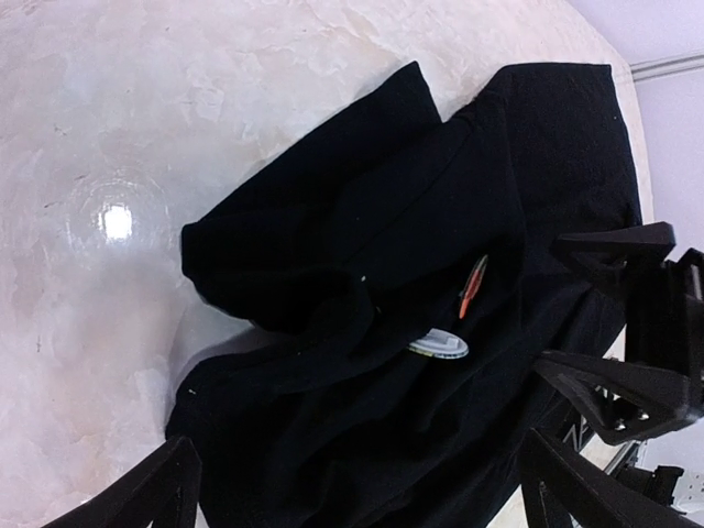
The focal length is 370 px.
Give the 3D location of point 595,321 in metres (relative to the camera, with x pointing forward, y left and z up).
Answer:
(0.351, -0.263, -0.066)

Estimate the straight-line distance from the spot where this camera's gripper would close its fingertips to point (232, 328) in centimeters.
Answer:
9.5

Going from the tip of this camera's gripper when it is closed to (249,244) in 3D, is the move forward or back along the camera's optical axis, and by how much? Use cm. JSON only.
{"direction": "forward", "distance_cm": 6.8}

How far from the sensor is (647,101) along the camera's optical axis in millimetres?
584

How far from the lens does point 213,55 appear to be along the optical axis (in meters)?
0.16

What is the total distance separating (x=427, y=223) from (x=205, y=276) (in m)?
0.12

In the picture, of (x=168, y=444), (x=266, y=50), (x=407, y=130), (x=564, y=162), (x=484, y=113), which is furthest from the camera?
(x=564, y=162)

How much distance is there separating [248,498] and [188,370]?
64 mm

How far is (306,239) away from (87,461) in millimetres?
146

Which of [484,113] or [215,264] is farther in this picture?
[484,113]

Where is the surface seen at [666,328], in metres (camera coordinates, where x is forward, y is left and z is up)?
(0.161, -0.176, -0.038)

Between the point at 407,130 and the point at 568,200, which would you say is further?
the point at 568,200

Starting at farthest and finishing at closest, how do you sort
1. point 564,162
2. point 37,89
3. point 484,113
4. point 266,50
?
point 564,162 > point 484,113 > point 266,50 > point 37,89

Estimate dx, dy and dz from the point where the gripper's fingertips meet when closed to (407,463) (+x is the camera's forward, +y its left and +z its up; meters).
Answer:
(0.093, -0.031, -0.057)

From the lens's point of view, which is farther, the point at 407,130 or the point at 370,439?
the point at 407,130

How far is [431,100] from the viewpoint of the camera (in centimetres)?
22.8

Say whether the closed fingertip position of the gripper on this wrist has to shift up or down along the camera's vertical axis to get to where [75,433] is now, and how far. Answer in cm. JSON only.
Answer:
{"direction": "down", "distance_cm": 2.3}

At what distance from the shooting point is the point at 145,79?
0.14 metres

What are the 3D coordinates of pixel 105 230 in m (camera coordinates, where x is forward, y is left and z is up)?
(0.138, 0.102, 0.013)

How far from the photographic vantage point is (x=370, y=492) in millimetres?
173

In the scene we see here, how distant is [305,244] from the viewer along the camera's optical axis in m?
0.17

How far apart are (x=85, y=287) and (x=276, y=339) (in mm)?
92

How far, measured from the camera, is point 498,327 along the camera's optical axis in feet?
0.80

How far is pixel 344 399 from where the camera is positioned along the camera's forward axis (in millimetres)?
188

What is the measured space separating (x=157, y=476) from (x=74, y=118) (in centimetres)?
14.5

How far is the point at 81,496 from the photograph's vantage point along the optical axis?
124 millimetres

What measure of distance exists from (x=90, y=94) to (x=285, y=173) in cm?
10.1
